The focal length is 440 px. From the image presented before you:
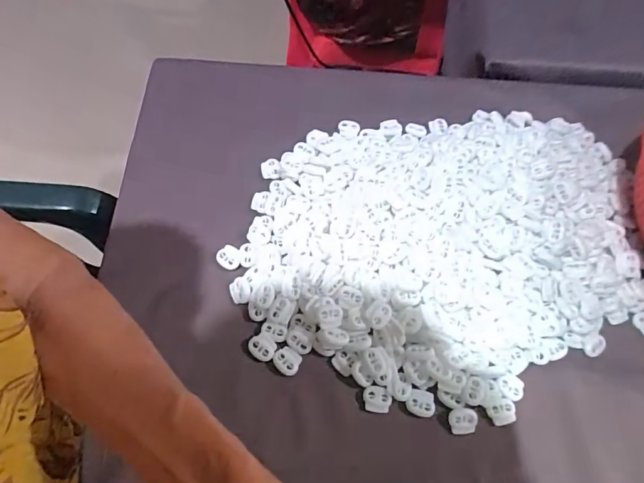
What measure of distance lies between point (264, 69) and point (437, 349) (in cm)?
34.3

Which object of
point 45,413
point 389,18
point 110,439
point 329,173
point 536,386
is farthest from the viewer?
point 389,18

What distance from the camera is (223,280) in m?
0.375

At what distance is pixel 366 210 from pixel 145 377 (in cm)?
21.8

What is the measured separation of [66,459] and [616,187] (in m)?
0.500

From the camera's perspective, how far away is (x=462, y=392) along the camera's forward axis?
1.112ft

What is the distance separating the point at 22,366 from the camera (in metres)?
0.241

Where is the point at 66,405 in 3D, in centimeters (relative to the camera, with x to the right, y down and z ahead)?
(-15.1, 9.7, 25.8)

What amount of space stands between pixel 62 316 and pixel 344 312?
196mm

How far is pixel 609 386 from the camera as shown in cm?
35.5

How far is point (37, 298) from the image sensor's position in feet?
0.838

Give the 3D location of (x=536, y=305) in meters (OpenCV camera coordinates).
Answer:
(0.180, 0.054, 0.367)

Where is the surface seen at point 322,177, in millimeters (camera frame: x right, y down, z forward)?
(0, -59, 408)

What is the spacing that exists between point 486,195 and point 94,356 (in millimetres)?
321

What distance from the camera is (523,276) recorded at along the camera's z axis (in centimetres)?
37.1

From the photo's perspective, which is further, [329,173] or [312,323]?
[329,173]

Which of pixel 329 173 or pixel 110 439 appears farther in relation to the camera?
pixel 329 173

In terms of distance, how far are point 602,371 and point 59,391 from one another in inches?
15.68

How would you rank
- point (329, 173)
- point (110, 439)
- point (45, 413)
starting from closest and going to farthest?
point (110, 439)
point (45, 413)
point (329, 173)

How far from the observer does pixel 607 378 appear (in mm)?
358

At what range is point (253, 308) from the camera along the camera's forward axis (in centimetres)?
36.2

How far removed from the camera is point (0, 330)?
0.721ft

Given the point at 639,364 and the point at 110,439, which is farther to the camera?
the point at 639,364
